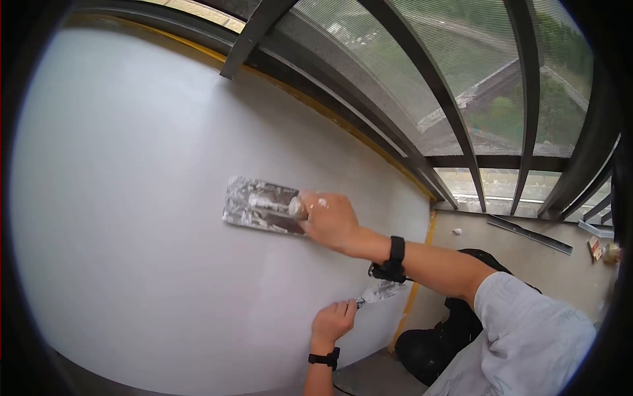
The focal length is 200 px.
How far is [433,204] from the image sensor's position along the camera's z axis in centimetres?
77.9

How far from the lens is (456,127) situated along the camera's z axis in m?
0.247

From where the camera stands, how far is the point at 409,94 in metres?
0.383

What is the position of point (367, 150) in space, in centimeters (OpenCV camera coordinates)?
(12.6, -12.0, 50.7)

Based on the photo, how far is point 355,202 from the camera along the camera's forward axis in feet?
1.606

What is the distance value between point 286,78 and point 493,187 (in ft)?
2.669

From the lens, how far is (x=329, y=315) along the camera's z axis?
40.0 cm

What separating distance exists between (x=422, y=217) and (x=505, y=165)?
0.406 m

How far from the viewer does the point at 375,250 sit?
0.289 metres

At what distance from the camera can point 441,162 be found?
416mm

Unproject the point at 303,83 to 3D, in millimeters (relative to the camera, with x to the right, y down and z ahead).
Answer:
(-26, -194, 310)

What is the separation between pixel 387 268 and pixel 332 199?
5.56 inches

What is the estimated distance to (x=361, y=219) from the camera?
1.652ft

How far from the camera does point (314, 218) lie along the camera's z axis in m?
0.305

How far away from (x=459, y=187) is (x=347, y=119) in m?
0.632

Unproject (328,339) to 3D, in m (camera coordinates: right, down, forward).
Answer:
(0.024, 0.341, 0.396)
